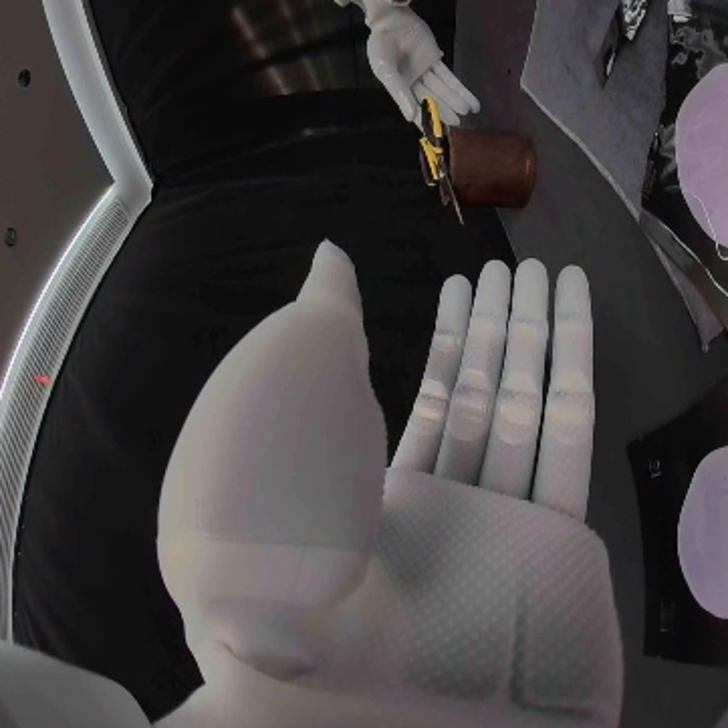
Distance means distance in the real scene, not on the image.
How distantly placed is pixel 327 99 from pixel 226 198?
64.0cm

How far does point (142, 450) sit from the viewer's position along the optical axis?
675 mm

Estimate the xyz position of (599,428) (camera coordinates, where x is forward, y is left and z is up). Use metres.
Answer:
(0.189, -0.212, -0.051)

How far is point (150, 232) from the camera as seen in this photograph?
1198mm

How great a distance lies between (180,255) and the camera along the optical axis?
1.041 meters

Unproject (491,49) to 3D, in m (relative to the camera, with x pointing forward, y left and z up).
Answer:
(0.303, -0.210, 0.419)

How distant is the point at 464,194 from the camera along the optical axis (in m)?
0.286

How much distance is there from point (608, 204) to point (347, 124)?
1387 millimetres

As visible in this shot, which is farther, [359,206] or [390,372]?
[359,206]

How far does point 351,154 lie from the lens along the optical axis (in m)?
1.121

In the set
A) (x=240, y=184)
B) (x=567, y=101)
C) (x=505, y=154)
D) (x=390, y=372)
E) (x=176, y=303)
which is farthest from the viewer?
(x=240, y=184)

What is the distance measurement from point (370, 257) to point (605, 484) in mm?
788

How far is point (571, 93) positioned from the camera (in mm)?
160

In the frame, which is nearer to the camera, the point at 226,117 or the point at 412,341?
the point at 412,341

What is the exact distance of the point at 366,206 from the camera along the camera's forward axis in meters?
0.951

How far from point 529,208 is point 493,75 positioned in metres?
0.222

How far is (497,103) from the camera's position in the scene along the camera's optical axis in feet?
1.076

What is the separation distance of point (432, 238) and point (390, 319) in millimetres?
296

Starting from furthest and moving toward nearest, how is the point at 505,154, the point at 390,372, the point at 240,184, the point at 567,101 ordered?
the point at 240,184
the point at 390,372
the point at 505,154
the point at 567,101

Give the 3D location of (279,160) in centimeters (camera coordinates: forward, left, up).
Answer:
(120.4, 44.1, 82.6)

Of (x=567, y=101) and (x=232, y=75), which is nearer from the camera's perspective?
(x=567, y=101)

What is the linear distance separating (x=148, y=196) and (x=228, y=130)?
0.691m

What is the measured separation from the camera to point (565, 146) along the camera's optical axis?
0.195 meters
